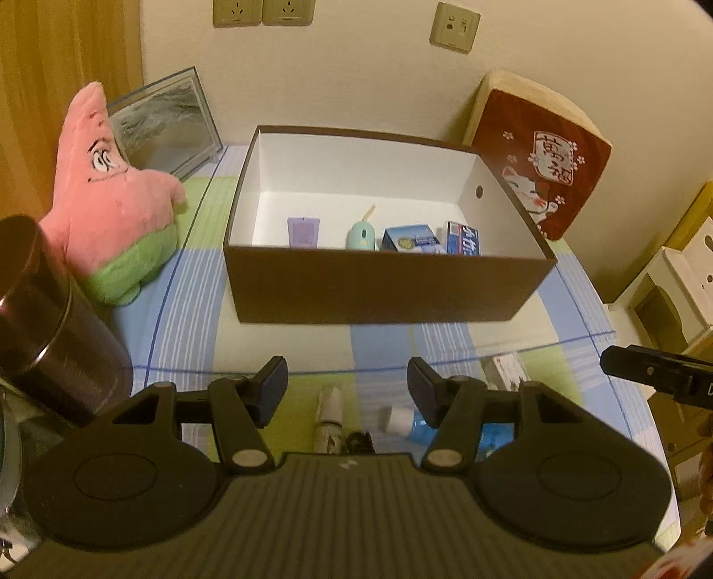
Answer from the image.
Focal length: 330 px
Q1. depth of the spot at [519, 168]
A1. 47.2 centimeters

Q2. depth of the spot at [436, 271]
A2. 30.5 centimeters

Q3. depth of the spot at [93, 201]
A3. 25.0 centimeters

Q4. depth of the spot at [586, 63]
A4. 47.7 centimeters

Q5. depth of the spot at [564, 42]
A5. 44.7 centimeters

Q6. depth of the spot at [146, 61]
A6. 41.6 centimeters

